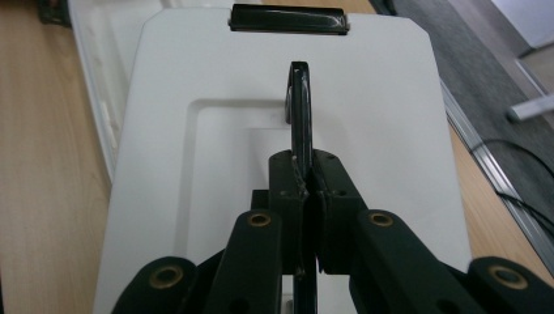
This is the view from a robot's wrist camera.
Give me the depth of the black clasp located at (288,17). Answer in cm. Roughly is fine.
17 centimetres
Give me the depth of point (233,251). Answer in cm. Roughly is fine.
6 centimetres
Give me the depth of the black handle located at (299,104). Answer in cm. Roughly is fine.
10 centimetres
